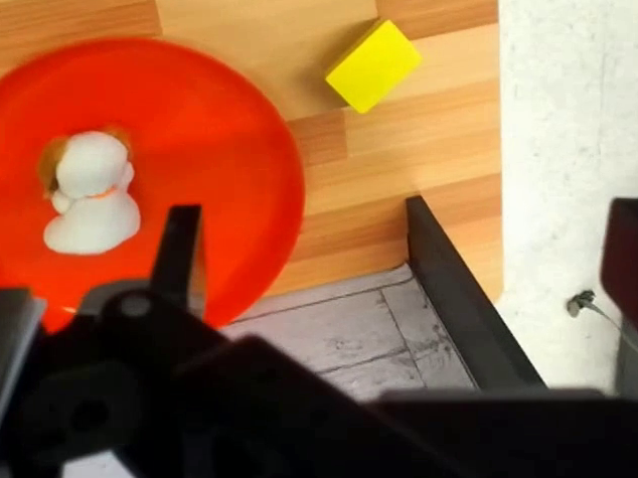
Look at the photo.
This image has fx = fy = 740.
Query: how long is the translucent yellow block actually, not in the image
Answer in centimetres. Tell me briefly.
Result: Probably 4.2 centimeters.
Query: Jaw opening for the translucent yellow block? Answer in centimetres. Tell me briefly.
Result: Around 2.9 centimeters, I'd say.
